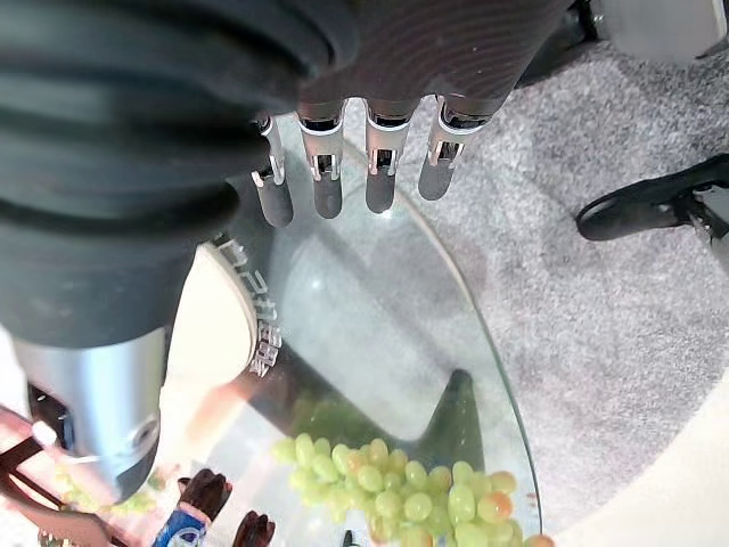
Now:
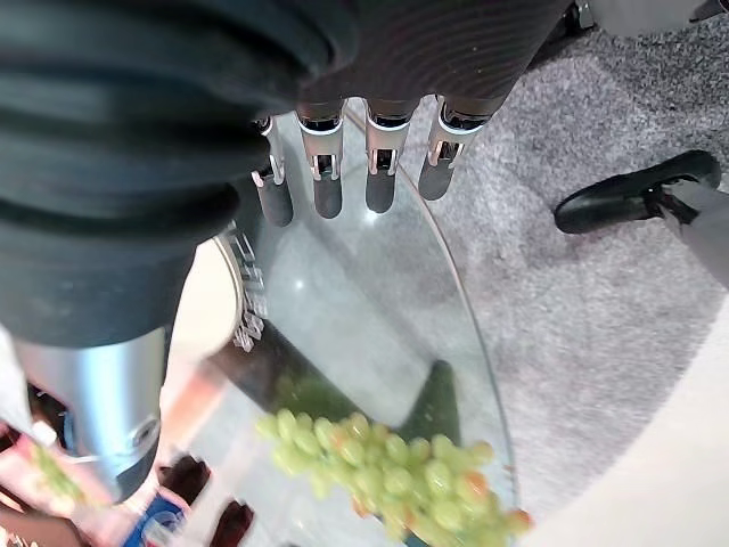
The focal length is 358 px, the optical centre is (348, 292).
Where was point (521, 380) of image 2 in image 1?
[544, 388]
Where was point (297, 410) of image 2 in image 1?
[316, 435]
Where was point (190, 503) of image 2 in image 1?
[212, 517]
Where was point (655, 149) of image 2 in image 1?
[684, 153]
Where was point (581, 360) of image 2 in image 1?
[608, 369]
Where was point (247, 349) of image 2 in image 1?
[263, 374]
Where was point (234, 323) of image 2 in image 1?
[249, 354]
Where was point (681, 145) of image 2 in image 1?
[713, 148]
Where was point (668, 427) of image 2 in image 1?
[700, 437]
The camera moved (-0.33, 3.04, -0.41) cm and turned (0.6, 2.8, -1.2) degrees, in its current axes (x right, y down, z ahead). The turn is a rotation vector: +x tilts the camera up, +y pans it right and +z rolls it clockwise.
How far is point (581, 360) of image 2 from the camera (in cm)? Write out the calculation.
Same point in image 1: (608, 369)
Lens distortion: small
Without the rotation = (608, 369) rotated by (-0.6, -2.8, 1.2) degrees = (581, 375)
Shift in y = 375 - 360 = 15 px
Pixels from centre = 375 - 292 = 83 px
Depth = (focal length × move down - pixels from centre × move ahead) / shift = (358 × 3.04 - 83 × (-0.41)) / 15 = (1088.32 - (-34.03)) / 15 = 1122.35 / 15 = 74.8 cm
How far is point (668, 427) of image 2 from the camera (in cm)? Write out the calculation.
Same point in image 1: (700, 437)
Lens distortion: small
Without the rotation = (700, 437) rotated by (-0.6, -2.8, 1.2) degrees = (666, 442)
Shift in y = 442 - 427 = 15 px
Pixels from centre = 442 - 292 = 150 px
Depth = (focal length × move down - pixels from centre × move ahead) / shift = (358 × 3.04 - 150 × (-0.41)) / 15 = (1088.32 - (-61.5)) / 15 = 1149.82 / 15 = 76.7 cm
